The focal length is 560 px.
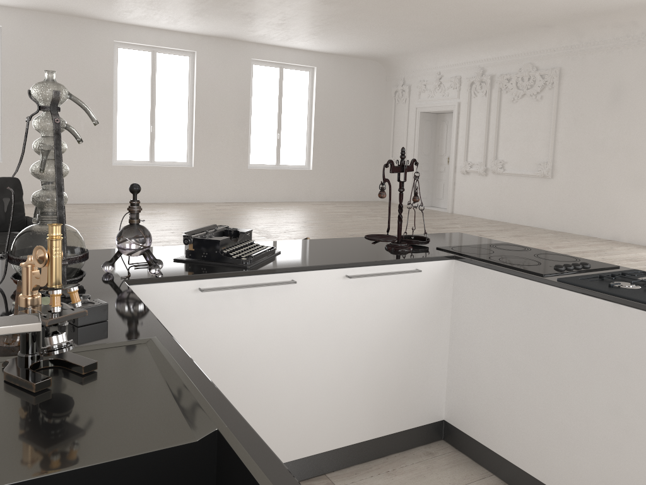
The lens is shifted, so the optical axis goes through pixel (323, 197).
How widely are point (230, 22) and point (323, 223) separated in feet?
14.8

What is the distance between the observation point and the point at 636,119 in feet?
30.7

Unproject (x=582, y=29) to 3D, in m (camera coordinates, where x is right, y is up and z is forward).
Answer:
(4.68, 3.02, 10.04)

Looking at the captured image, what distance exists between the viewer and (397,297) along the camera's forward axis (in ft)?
7.91

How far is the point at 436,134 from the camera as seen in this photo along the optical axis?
14489mm

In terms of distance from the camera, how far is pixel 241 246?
7.54 ft

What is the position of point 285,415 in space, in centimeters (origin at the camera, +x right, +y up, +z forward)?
(-15, -85, 219)

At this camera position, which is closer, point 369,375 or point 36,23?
point 369,375

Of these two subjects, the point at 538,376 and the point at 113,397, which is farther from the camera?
the point at 538,376

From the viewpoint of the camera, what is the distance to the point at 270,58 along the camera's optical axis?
535 inches

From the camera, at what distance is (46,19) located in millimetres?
11112

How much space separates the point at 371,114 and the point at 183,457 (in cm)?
1468

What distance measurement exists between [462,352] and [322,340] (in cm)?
70

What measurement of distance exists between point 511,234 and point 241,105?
6936mm

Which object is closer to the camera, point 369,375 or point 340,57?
point 369,375

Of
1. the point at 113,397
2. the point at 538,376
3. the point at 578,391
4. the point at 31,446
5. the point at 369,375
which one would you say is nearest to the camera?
the point at 31,446

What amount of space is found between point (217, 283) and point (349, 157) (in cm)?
1313

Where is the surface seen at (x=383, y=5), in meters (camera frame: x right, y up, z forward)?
(1.03, 3.24, 9.41)

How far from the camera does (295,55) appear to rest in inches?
548

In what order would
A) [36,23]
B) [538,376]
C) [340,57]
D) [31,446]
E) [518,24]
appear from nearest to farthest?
[31,446]
[538,376]
[518,24]
[36,23]
[340,57]

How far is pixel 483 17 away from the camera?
9.96 metres

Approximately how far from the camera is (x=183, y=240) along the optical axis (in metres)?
2.15

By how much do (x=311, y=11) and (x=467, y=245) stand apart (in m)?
8.11
